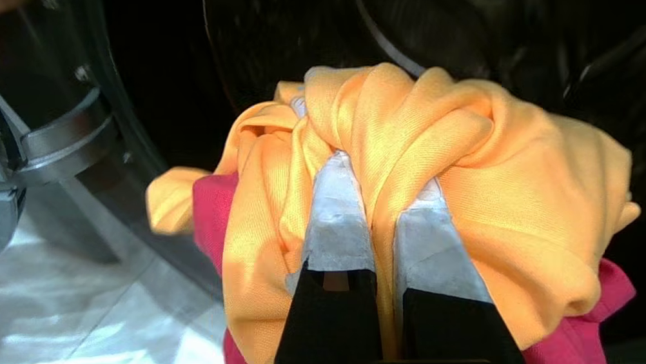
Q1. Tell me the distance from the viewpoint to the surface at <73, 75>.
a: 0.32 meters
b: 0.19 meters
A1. a

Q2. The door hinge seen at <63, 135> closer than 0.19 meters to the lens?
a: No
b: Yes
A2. a

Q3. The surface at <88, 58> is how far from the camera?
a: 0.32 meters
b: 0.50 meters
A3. a

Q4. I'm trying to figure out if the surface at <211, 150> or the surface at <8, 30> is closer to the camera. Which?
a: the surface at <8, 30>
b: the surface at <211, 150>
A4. a

